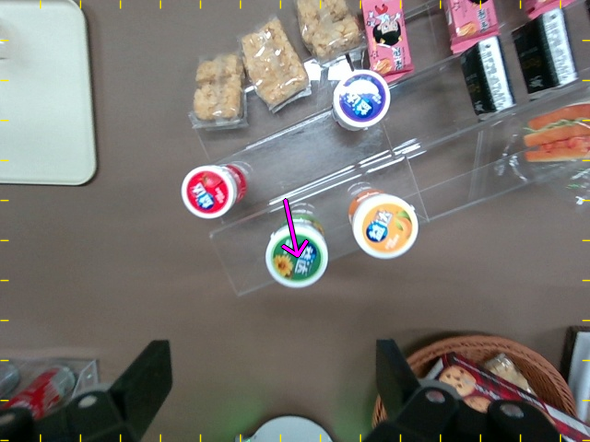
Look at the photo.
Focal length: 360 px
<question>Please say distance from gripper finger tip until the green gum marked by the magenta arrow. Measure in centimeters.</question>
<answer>15.7 cm</answer>
